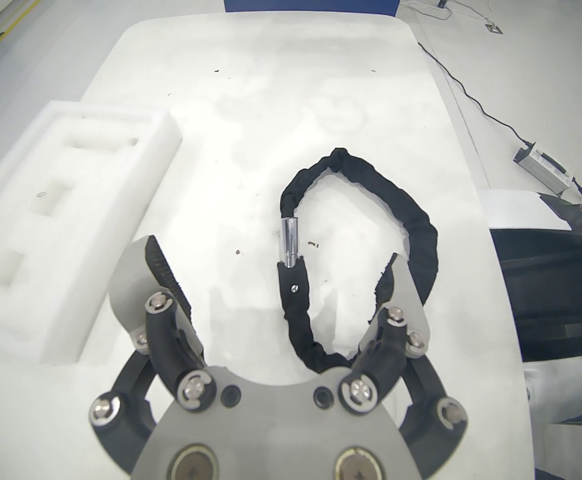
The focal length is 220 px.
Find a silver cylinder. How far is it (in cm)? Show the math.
Pixel: (290, 242)
Edge pixels: (288, 217), (290, 267)
Apparent size = sqrt((290 - 288)^2 + (267 - 217)^2) = 50 px
Real size ≈ 4.7 cm
Distance from the camera = focal length * real size / apparent size = 220 * 4.7 / 50 = 20.7 cm
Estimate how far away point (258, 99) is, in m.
0.329
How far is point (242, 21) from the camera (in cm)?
41.1
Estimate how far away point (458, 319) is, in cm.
20.8
